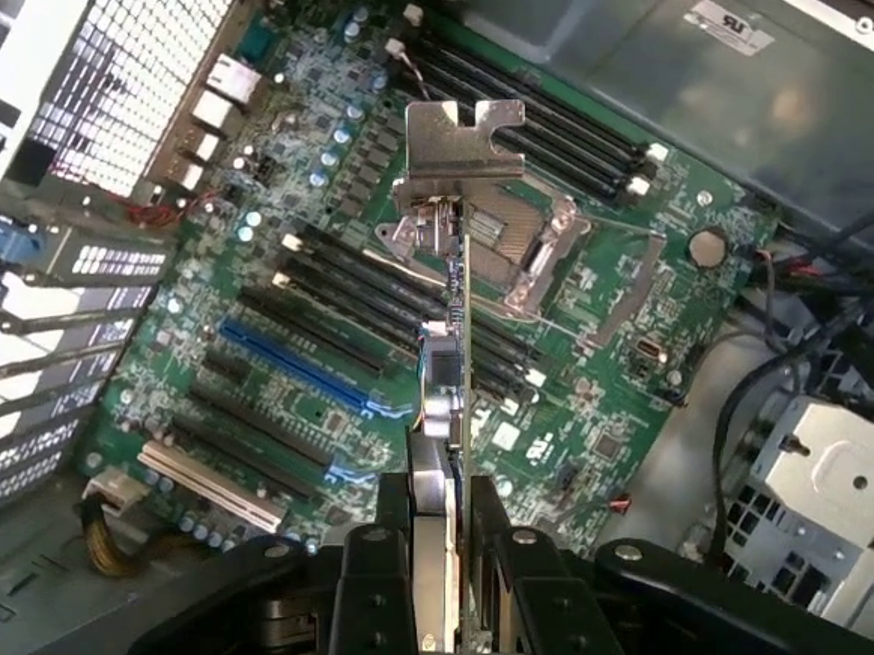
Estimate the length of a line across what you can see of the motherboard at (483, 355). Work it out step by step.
Actual size ≈ 28.7 cm
Opposite edges: (189, 210), (654, 439)
Apparent size = sqrt((654 - 189)^2 + (439 - 210)^2) = 518 px
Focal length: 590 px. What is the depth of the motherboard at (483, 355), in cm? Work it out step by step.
Distance = focal length * actual size / apparent size = 590 * 28.7 / 518 = 32.7 cm
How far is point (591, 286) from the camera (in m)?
0.324
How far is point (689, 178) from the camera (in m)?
0.322
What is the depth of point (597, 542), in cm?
33.4
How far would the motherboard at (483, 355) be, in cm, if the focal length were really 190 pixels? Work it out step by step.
Distance = focal length * actual size / apparent size = 190 * 28.7 / 518 = 10.5 cm
